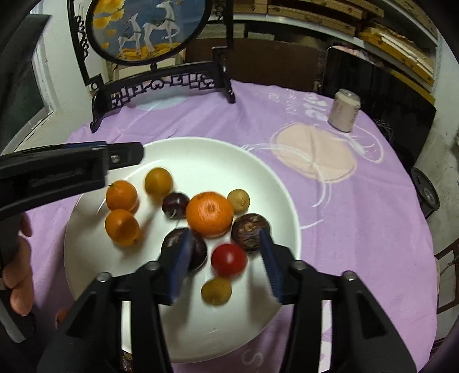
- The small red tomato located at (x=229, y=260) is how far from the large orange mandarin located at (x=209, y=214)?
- Roughly 4.5 cm in a straight line.
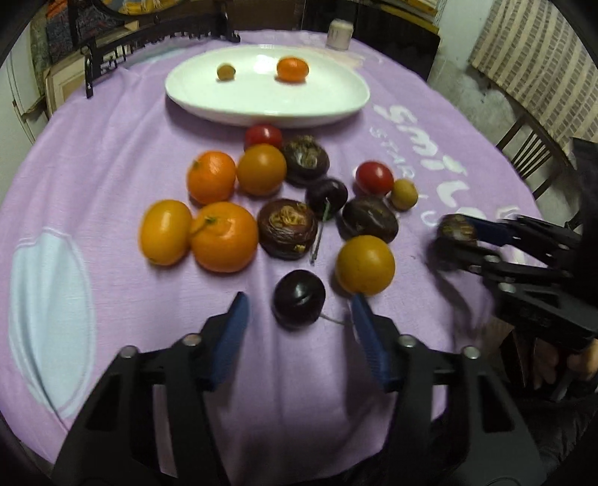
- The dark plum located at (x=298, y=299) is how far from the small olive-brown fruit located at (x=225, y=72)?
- Roughly 29.6 cm in a straight line.
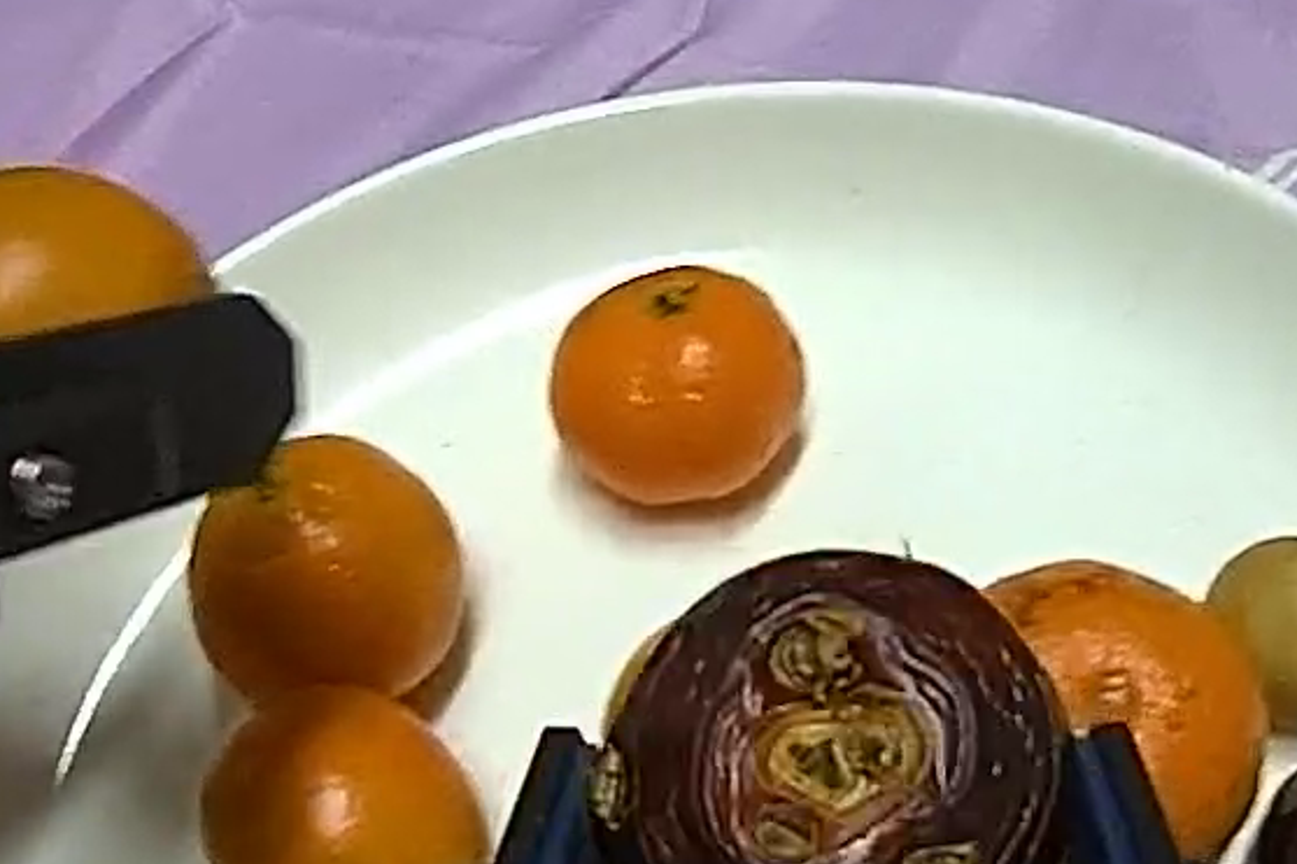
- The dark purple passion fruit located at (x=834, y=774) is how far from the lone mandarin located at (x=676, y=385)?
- Roughly 10.3 cm in a straight line.
